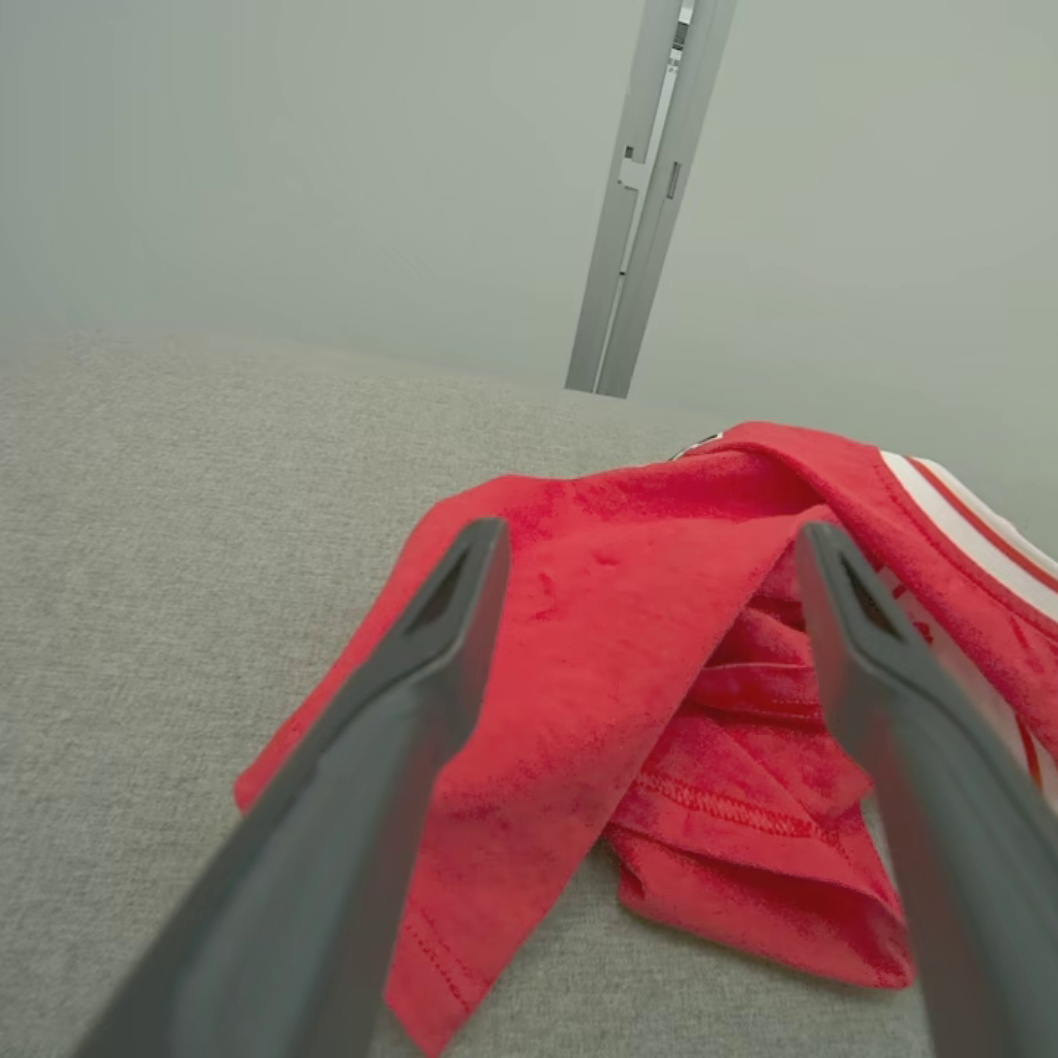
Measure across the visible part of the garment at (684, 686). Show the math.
True span ≈ 14.6 cm
Edges: (651, 464), (723, 943)
Span in pixels = √((723 − 651)² + (943 − 464)²) = 484 px
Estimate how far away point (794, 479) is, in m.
0.24
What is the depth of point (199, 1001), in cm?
5.0
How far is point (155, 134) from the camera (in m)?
0.65
